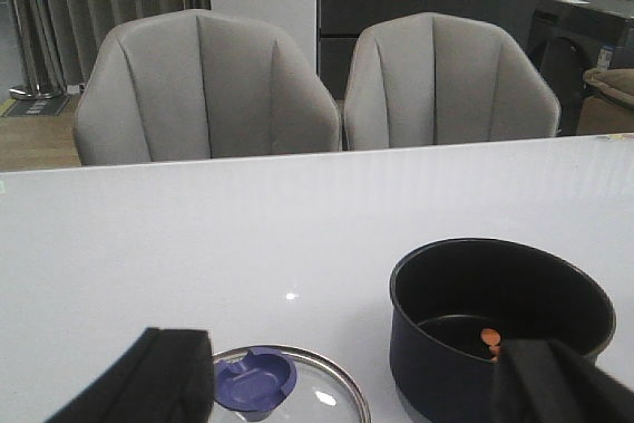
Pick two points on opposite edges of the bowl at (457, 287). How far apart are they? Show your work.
Actual size ≈ 17.9 cm
Edge pixels: (401, 391), (559, 258)
Apparent size = √((559 - 401)² + (391 - 258)²) = 207 px
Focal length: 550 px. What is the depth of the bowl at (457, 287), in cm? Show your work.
Distance = focal length · actual size / apparent size = 550 · 17.9 / 207 = 47.6 cm
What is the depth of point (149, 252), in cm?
63.5
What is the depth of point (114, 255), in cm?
62.7
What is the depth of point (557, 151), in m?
0.969
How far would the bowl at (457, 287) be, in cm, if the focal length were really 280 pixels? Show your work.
Distance = focal length · actual size / apparent size = 280 · 17.9 / 207 = 24.2 cm
